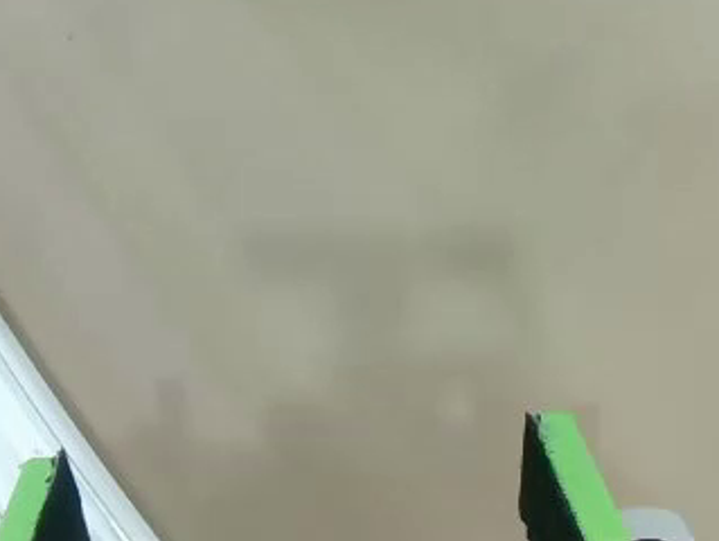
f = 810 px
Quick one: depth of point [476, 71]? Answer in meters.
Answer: 0.250
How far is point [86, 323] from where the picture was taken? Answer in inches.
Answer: 9.8
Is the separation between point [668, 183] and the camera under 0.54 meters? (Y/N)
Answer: Y
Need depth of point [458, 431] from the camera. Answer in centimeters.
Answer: 24.3
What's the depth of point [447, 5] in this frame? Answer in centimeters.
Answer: 25.2
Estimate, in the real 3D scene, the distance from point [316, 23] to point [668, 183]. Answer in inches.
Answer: 4.9
